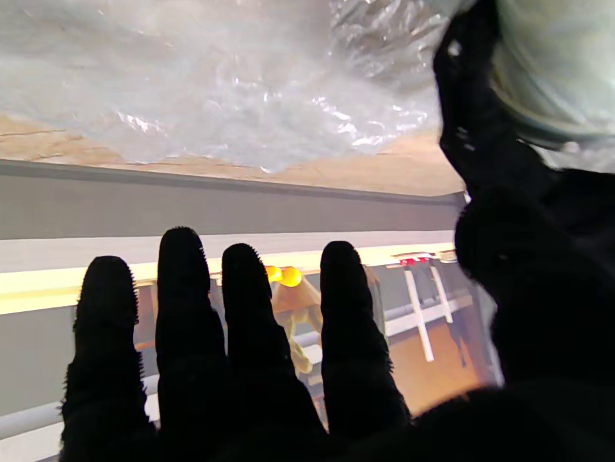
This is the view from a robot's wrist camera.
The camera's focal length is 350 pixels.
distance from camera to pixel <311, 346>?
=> 52.4 centimeters
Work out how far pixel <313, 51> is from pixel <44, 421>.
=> 38.2 centimeters
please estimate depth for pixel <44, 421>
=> 29.2 centimeters
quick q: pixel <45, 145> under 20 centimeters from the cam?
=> No
